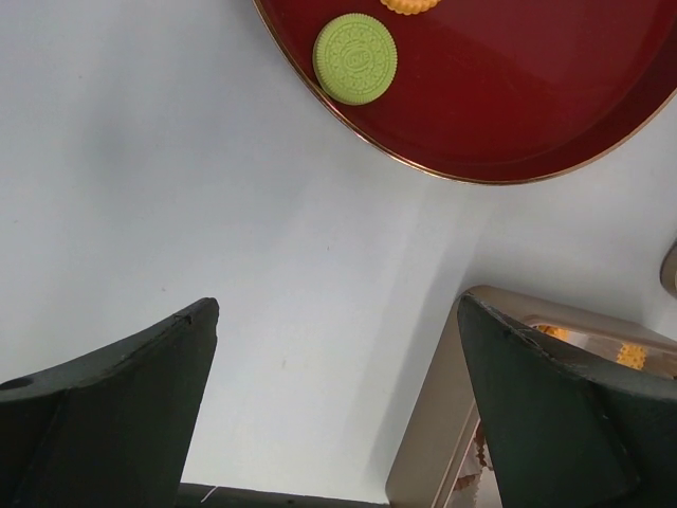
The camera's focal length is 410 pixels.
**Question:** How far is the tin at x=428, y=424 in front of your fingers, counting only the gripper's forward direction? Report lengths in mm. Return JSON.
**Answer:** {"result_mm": 6}

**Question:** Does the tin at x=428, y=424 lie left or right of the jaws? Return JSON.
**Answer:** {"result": "right"}

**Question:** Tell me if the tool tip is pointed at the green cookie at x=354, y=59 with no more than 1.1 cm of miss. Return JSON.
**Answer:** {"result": false}

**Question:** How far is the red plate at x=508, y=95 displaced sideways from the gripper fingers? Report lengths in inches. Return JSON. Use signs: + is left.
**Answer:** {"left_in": -4.0}

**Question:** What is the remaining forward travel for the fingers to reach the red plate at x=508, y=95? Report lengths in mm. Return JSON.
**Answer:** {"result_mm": 150}

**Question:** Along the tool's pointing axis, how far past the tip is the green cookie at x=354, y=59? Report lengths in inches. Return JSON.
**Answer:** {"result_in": 5.3}

